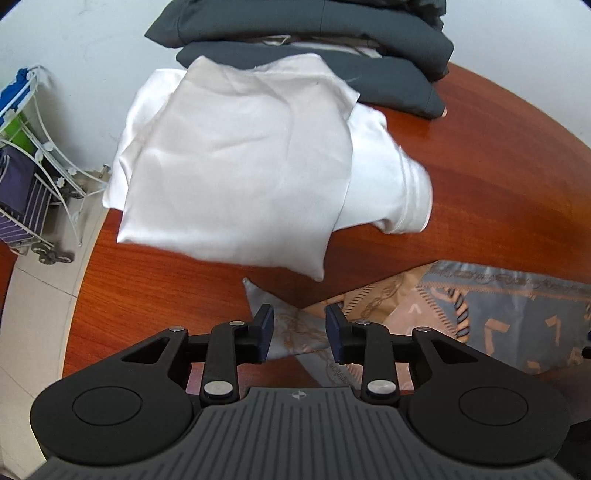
### In this picture, how far from the camera is the point at (180, 91)? Tell me briefly.
I'd say 220 millimetres.

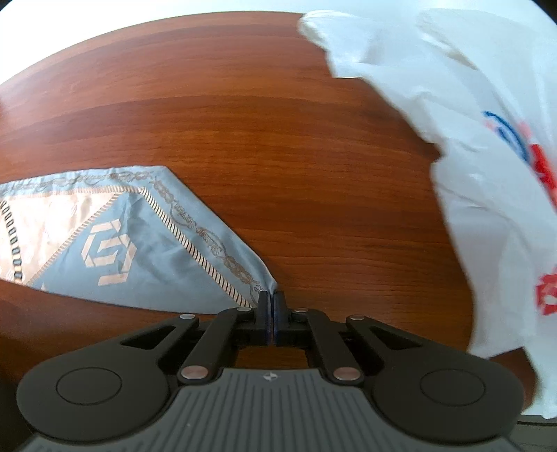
### In this picture, how far from the camera is the point at (109, 140)? Tell me briefly.
I'd say 214 millimetres.

